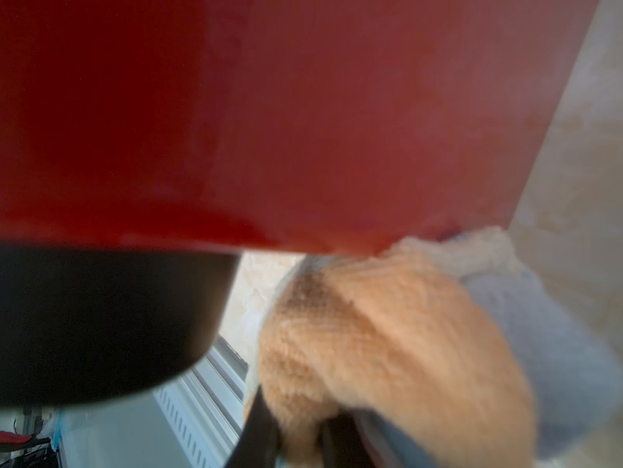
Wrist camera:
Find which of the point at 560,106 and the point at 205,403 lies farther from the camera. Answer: Farther: the point at 205,403
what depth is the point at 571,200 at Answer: Maybe 12.5 cm.
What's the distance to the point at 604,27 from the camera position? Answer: Its depth is about 11.9 cm.
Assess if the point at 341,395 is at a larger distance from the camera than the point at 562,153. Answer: no
